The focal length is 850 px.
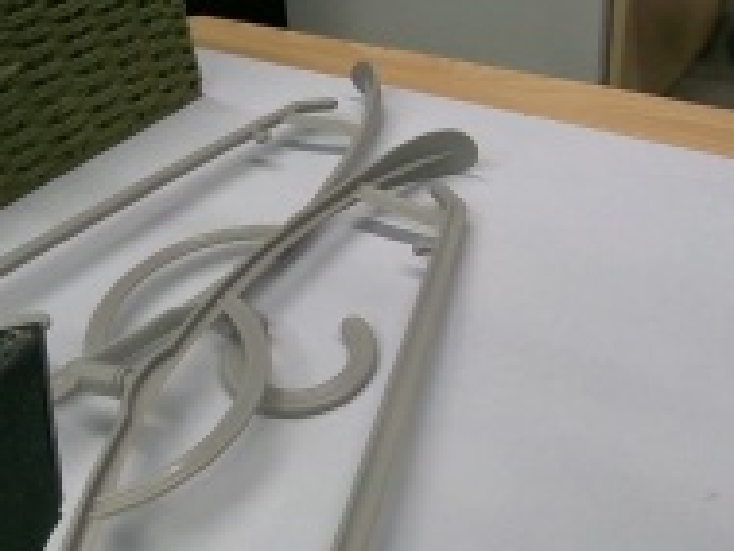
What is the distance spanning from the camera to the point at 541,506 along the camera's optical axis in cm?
28.3

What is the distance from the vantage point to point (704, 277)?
372 mm

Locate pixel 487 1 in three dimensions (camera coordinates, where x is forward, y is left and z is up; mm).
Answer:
(1623, -228, 519)

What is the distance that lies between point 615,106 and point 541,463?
31.4 centimetres

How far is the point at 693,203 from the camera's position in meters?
0.419

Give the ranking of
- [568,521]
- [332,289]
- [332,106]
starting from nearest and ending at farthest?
[568,521]
[332,289]
[332,106]

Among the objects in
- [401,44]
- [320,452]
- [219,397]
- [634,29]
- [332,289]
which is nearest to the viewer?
[320,452]

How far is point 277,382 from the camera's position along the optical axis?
13.67 inches

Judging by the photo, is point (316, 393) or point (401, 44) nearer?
point (316, 393)

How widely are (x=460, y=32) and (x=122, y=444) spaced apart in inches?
59.72

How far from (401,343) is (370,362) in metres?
0.019

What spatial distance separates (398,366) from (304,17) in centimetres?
166.0

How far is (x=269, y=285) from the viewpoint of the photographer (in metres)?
0.400

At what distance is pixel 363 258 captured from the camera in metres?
0.412

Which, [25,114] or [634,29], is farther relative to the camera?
[634,29]

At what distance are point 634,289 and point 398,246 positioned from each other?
11.3cm

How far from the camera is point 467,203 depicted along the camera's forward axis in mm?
440

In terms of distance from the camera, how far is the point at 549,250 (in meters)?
0.400

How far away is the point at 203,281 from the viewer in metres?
0.410

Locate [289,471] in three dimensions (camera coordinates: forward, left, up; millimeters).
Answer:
(307, 28, -72)

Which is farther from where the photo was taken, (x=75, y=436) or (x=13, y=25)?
(x=13, y=25)

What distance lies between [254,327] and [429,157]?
15.4 cm

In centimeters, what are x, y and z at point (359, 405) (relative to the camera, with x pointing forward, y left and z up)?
(33.2, 0.3, -5.1)
